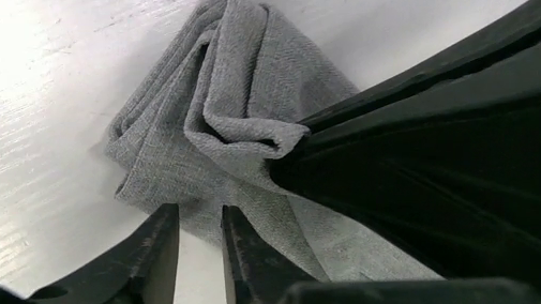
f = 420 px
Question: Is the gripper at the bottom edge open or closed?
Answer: The gripper at the bottom edge is open, with a gap between its fingers.

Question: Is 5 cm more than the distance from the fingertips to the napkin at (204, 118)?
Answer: Yes.

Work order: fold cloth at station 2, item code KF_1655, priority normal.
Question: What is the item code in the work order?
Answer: The item code is KF_1655.

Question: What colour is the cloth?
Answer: Grey

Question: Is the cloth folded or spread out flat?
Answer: The cloth is folded and bunched up.

